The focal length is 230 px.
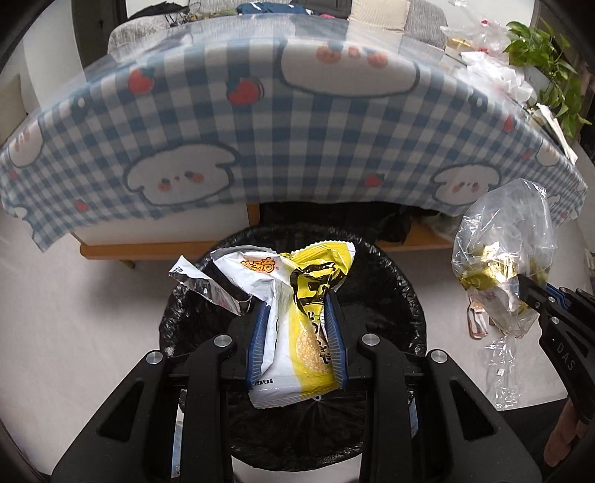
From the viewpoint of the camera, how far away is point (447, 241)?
14.94 inches

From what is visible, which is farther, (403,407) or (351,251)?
(351,251)

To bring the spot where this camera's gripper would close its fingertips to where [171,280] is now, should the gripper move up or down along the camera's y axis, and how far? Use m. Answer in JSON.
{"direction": "down", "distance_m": 0.054}

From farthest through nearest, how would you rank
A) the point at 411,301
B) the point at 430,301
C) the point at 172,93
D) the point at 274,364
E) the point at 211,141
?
the point at 430,301 > the point at 411,301 > the point at 211,141 > the point at 172,93 > the point at 274,364

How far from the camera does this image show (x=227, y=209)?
29.7cm

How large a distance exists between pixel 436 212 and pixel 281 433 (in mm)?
424

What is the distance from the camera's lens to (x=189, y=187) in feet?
0.687

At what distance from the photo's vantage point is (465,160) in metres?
0.190

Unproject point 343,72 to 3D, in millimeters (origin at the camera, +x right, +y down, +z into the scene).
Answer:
(33, -118, 123)

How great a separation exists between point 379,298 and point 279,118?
237mm

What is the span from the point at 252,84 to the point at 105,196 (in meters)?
0.206

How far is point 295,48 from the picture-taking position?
0.107 meters

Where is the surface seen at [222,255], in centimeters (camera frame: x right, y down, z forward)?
(-3.9, 0.6, 11.8)

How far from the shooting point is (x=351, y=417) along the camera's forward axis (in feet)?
0.708

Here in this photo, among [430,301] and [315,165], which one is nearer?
[315,165]

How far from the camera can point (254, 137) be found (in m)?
0.171

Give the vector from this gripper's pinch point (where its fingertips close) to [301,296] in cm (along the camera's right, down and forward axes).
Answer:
(0.4, -0.8, -1.4)

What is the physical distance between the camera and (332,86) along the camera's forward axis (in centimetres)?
13.3

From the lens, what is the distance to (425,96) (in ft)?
0.437

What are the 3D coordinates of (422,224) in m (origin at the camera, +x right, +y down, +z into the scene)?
(0.252, -0.039, 0.404)

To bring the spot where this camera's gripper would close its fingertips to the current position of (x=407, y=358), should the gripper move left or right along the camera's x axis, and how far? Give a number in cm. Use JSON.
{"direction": "right", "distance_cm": 4.0}

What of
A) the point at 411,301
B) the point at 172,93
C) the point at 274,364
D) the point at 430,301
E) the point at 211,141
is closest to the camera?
the point at 274,364

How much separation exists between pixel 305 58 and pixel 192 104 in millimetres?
86

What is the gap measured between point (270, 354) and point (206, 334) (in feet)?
0.630

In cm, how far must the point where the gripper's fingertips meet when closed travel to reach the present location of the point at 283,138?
13.0

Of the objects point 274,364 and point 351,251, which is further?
point 351,251

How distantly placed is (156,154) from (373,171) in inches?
8.18
